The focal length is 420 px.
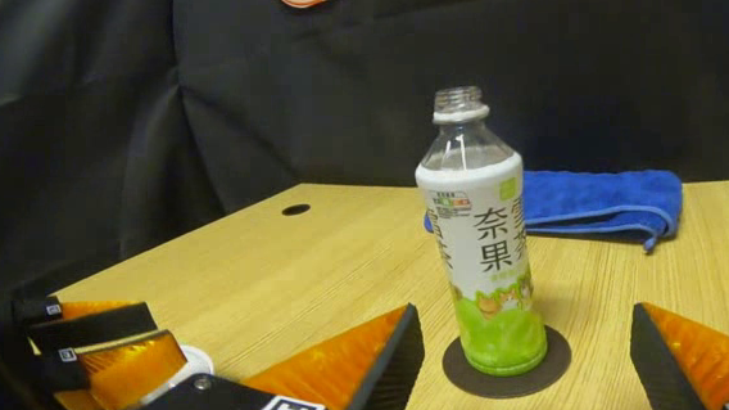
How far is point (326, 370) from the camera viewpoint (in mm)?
119

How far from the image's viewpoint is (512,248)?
20.9 cm

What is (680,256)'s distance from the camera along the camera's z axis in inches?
11.68

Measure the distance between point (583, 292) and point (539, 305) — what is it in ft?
0.13

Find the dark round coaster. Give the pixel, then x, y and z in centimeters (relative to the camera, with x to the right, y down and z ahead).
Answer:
[515, 386], at (8.6, 14.1, 24.1)

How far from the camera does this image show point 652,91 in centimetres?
36.1

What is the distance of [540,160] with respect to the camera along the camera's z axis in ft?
1.64

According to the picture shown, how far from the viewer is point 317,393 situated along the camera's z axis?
0.11m

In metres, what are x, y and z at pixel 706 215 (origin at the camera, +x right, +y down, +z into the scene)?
(0.357, 0.029, 0.331)

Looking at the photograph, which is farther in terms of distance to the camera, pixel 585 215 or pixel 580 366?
pixel 585 215

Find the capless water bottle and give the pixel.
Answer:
(485,253)

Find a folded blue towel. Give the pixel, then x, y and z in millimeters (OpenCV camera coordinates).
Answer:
(602, 201), at (245, 2, 378)

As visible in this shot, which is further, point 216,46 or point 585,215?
point 216,46

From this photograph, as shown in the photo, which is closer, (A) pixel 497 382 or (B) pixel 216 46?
(A) pixel 497 382

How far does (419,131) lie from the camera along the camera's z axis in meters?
0.61

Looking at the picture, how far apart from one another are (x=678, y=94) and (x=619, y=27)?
0.371 ft

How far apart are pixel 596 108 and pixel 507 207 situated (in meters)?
0.32

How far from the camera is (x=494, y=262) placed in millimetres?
210

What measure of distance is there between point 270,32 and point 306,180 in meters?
0.34

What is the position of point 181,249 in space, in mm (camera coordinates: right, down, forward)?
(-324, 97, 663)
